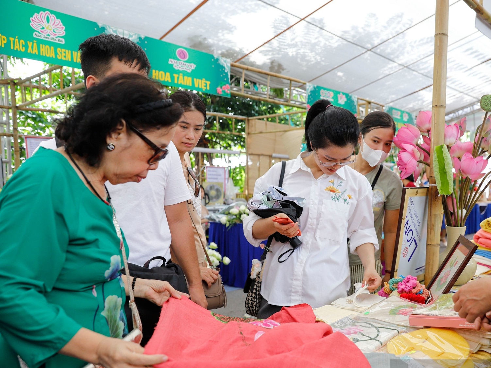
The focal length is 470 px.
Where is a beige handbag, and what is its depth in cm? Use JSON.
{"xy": [216, 286], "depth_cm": 211.8}
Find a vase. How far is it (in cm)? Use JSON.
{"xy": [450, 243], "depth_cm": 208.6}
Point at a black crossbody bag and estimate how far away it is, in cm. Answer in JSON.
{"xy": [256, 281], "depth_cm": 201.9}
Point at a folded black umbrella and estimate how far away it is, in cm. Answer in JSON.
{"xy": [276, 206], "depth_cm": 185.9}
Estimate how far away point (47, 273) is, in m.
1.065
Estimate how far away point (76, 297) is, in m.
1.145
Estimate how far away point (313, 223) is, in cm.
194.1
